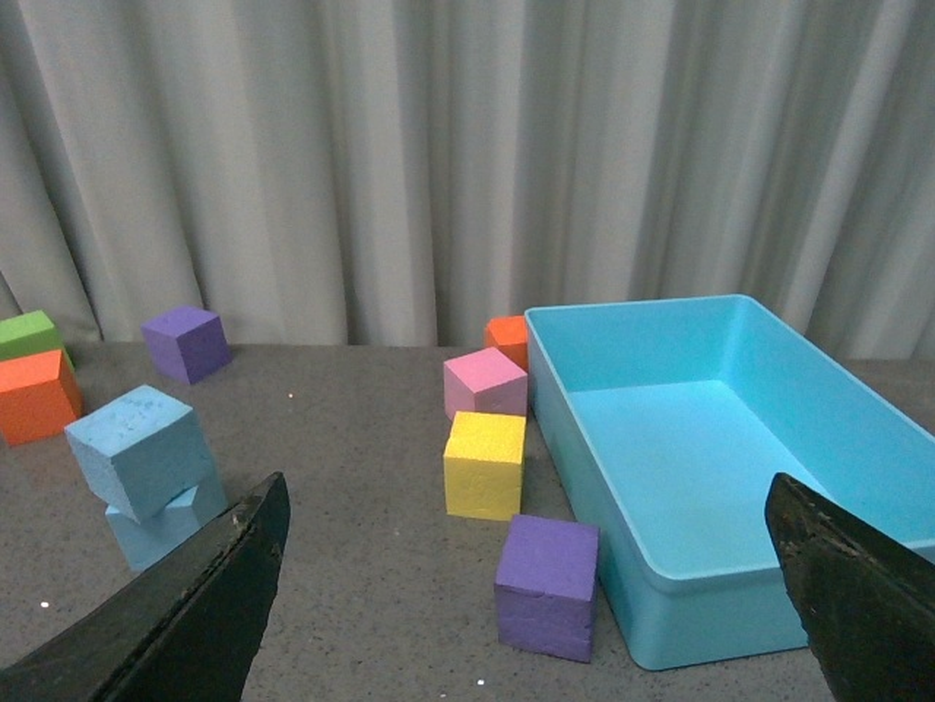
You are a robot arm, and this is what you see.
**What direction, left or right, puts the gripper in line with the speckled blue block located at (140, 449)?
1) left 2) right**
1

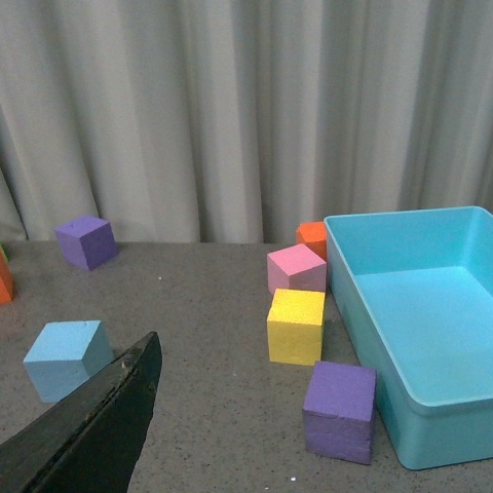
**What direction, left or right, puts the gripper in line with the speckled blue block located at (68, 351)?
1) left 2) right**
1

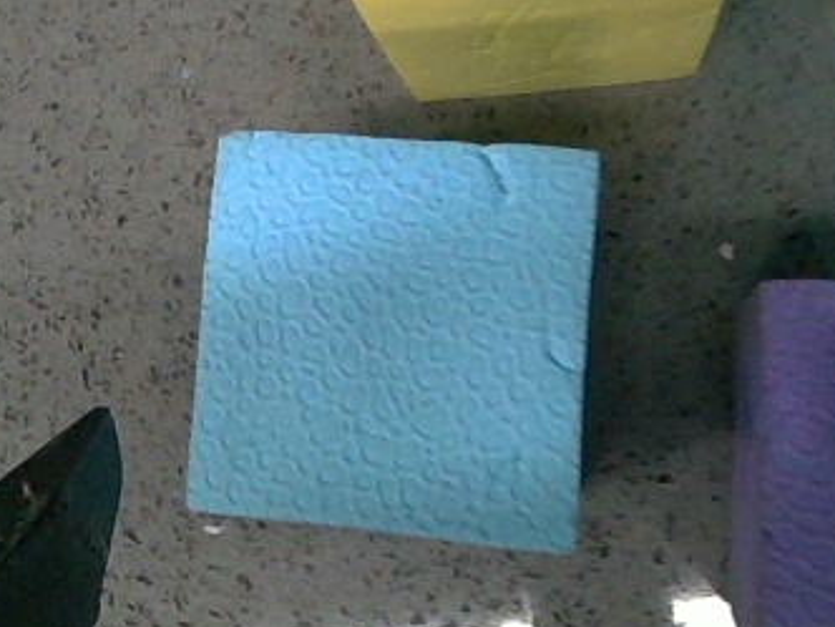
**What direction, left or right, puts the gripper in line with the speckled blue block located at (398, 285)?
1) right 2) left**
2

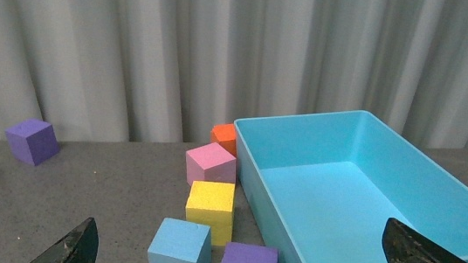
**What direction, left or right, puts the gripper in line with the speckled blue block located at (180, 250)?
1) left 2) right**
1

